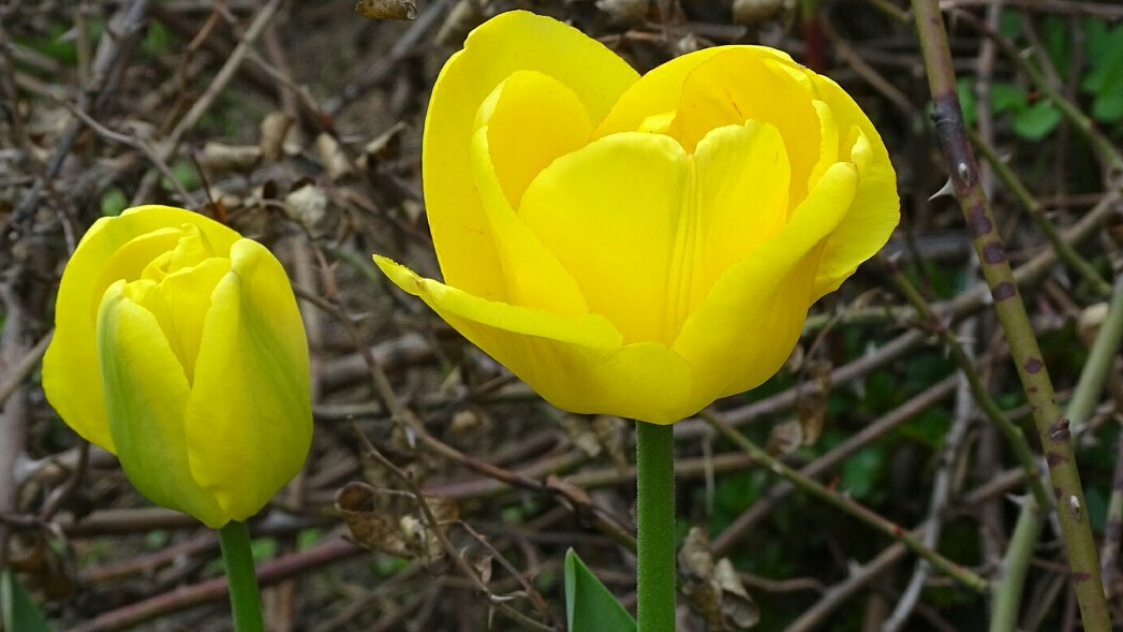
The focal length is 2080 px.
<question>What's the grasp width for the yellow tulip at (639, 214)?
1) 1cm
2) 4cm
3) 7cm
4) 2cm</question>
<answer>3</answer>
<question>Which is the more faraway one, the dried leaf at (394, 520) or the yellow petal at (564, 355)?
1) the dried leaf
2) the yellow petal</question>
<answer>1</answer>
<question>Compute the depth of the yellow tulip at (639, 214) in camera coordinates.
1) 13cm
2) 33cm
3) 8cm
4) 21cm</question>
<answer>2</answer>
